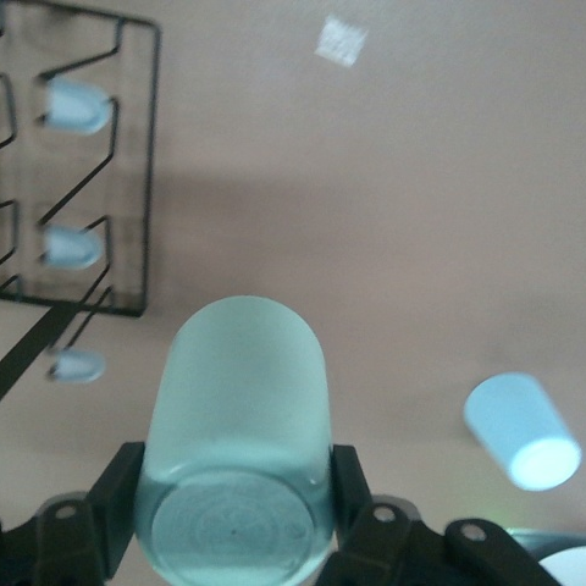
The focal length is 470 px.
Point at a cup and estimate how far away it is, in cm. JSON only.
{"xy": [518, 424], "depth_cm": 40.0}
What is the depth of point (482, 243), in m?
0.394
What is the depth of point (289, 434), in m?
0.131
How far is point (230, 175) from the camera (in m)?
0.368
